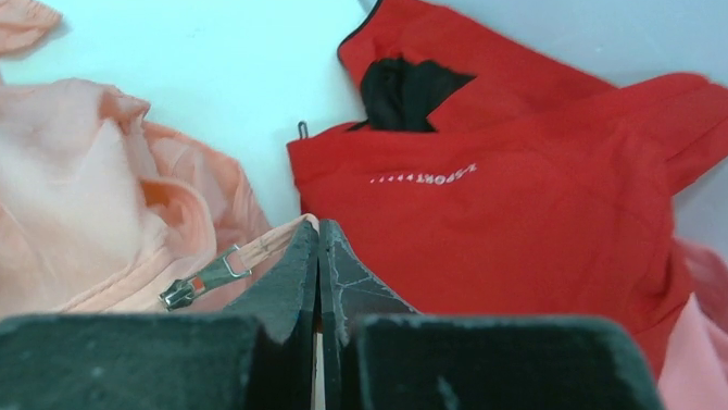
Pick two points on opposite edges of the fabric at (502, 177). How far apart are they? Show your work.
Real size ≈ 31.5 cm
Endpoints: (328, 129), (672, 224)
Apparent size = sqrt((672 - 328)^2 + (224 - 129)^2) = 357 px
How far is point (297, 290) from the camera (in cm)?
8.9
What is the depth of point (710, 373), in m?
0.349
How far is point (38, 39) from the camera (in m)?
0.476
